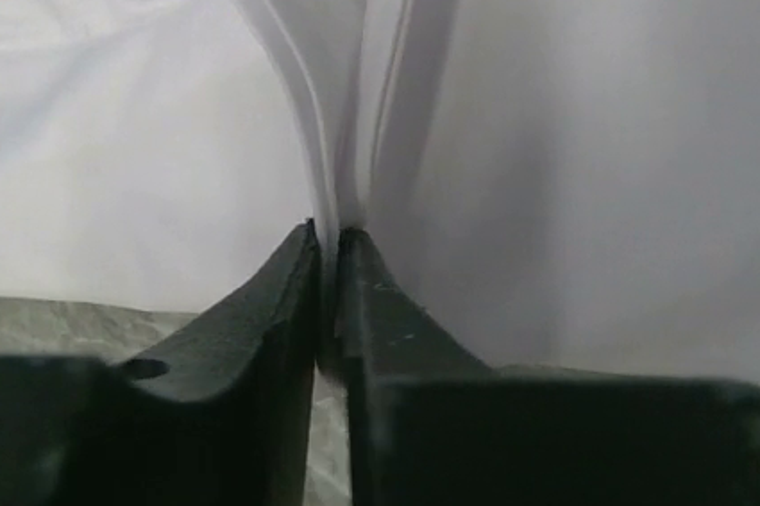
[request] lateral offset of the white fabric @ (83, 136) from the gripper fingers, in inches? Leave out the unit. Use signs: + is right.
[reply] -3.8
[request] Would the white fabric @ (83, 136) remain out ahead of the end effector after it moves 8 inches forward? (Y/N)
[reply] N
